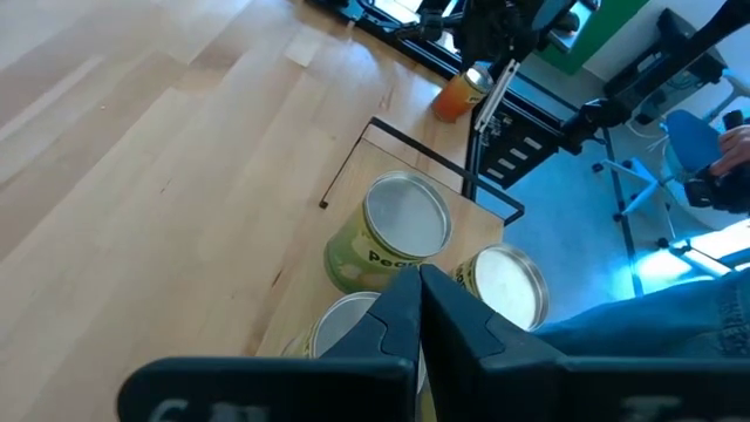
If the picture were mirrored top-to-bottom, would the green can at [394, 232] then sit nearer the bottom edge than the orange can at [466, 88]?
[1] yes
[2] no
2
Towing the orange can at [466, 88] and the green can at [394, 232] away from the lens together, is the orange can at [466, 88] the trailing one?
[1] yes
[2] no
2
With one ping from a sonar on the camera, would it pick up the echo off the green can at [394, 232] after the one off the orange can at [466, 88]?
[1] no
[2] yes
1
